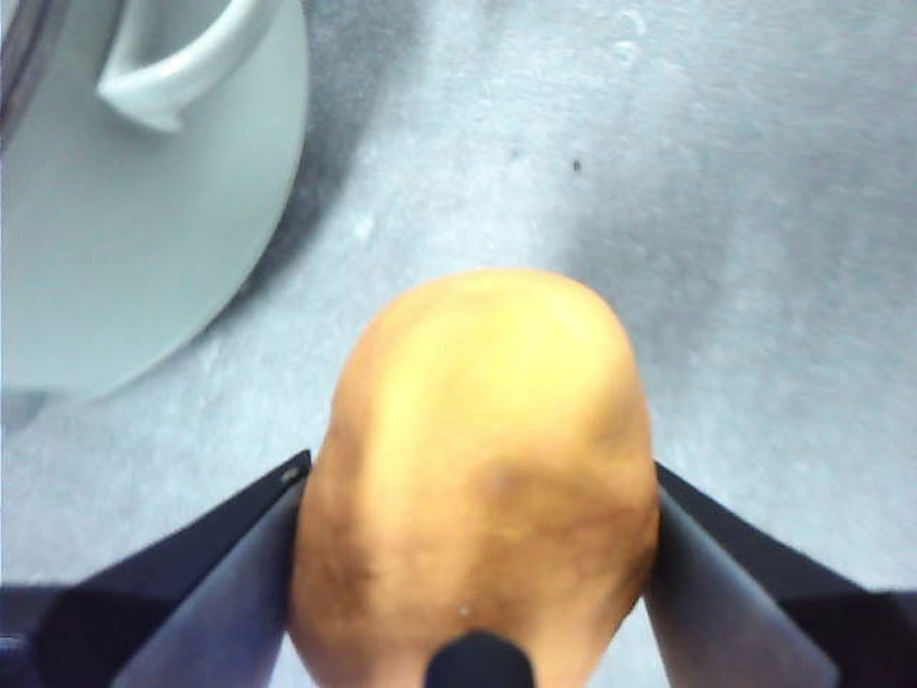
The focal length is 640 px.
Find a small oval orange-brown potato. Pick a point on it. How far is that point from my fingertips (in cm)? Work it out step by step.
Where the fingertips would meet: pixel (469, 466), depth ≈ 13.4 cm
Small oval orange-brown potato: pixel (479, 495), depth ≈ 8.4 cm
Forward = object depth − fingertip depth = 8.4 − 13.4 = -5.0 cm
Right of the fingertips ≈ 0.1 cm
Down from the fingertips ≈ -0.6 cm
Total distance = √(forward² + right² + down²) = √((-5.0)² + 0.1² + (-0.6)²) = 5.0 cm
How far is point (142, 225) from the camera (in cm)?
17.6
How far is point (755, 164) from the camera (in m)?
0.239
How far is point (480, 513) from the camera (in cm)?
8.4
